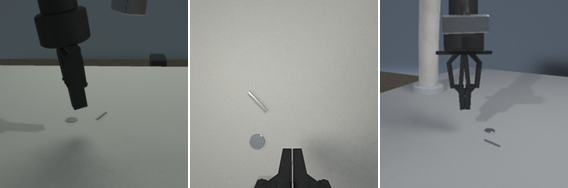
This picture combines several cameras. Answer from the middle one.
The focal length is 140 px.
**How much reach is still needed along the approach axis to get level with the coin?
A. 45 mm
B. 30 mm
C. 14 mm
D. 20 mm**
A

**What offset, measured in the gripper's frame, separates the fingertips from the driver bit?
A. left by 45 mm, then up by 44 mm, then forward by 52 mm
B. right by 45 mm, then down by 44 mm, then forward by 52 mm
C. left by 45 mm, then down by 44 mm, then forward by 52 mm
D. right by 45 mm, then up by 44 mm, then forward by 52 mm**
A

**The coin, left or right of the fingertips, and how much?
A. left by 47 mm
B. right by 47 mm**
A

